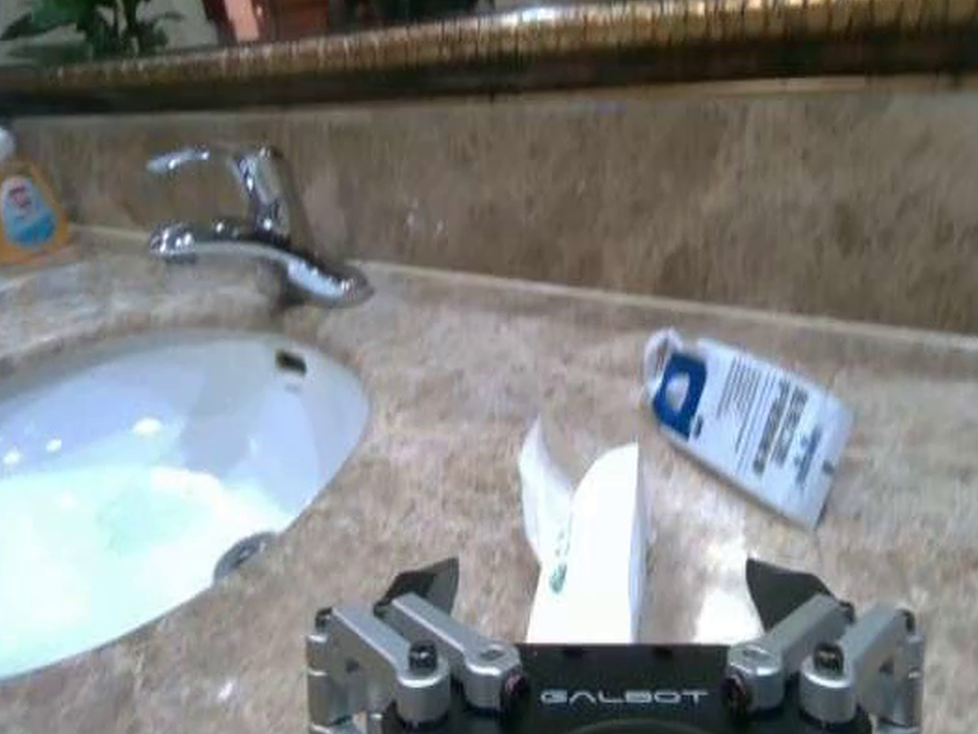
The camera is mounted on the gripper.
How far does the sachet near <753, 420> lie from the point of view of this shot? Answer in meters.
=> 0.32 m
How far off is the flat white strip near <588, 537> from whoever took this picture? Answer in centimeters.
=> 26 cm
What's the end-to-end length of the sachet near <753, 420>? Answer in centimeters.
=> 13 cm
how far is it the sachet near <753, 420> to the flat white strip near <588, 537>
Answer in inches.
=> 5 in
